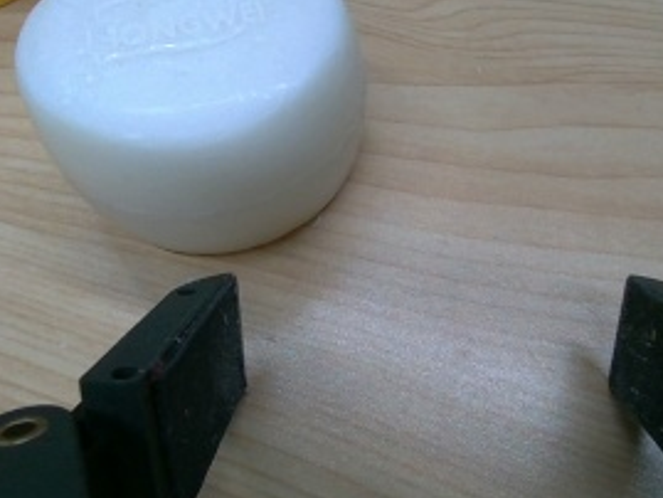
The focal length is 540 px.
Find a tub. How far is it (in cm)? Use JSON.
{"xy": [193, 112], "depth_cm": 9.0}
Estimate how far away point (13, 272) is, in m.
0.12
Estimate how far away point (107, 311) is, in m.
0.11
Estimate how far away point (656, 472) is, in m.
0.10
